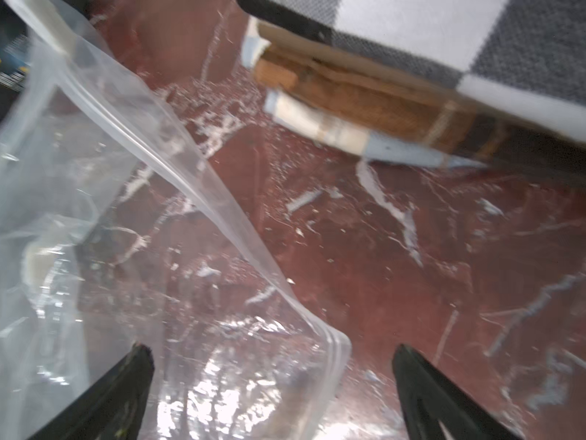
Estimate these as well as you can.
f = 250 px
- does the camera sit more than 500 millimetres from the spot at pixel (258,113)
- no
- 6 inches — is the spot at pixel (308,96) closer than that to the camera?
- no
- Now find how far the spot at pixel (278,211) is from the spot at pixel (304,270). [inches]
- approx 2.1 inches
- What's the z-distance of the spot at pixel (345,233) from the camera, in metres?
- The spot at pixel (345,233) sits about 0.209 metres away.
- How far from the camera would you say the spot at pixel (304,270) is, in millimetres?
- 213 millimetres.
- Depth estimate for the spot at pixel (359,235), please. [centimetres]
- About 20.6 centimetres.
